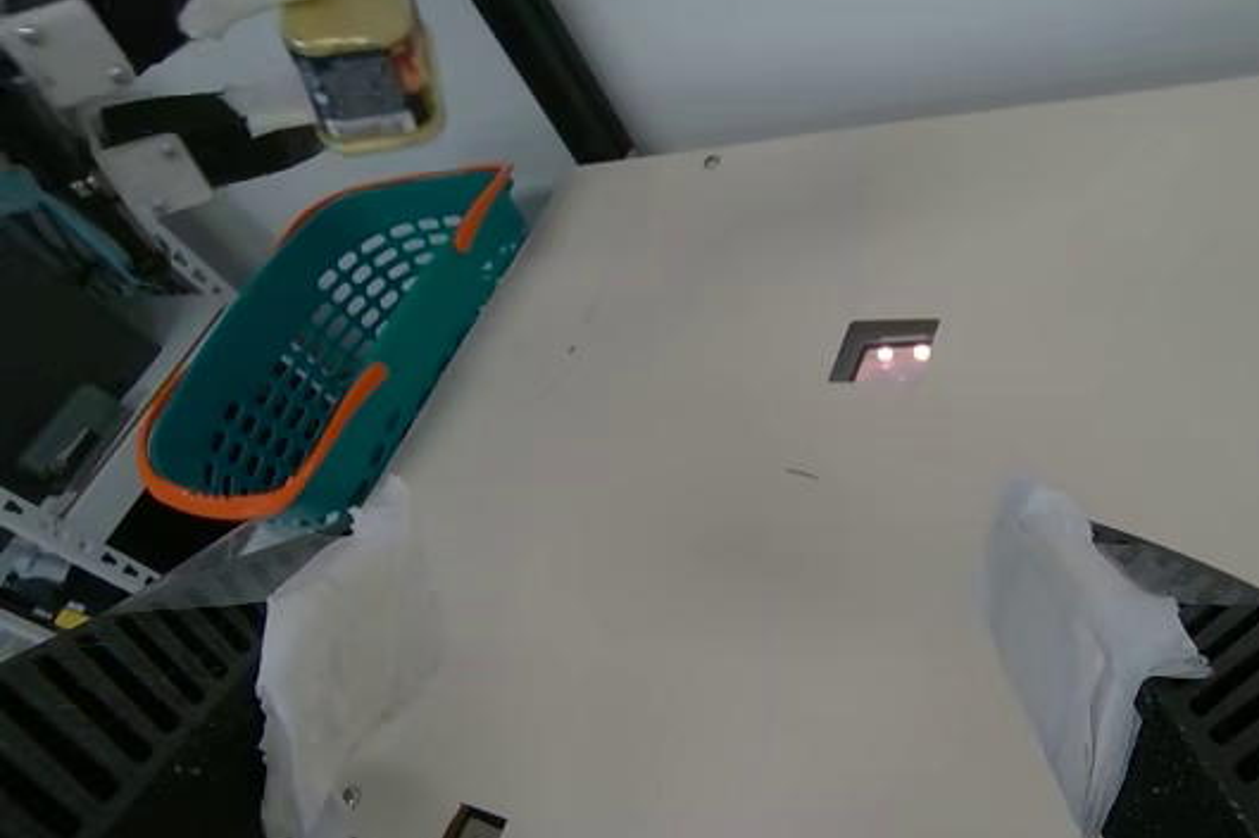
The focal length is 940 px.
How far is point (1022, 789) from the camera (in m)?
0.418
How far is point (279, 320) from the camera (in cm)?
89.7
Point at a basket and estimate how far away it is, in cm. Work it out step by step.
Location: (282, 422)
Edges: (206, 515), (483, 167)
Size in pixels = sqrt((483 - 206)^2 + (515 - 167)^2) = 445 px
Actual size: about 39.1 cm
Distance = focal length * actual size / size in pixels = 940 * 39.1 / 445 = 82.6 cm
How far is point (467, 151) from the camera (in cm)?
97.1
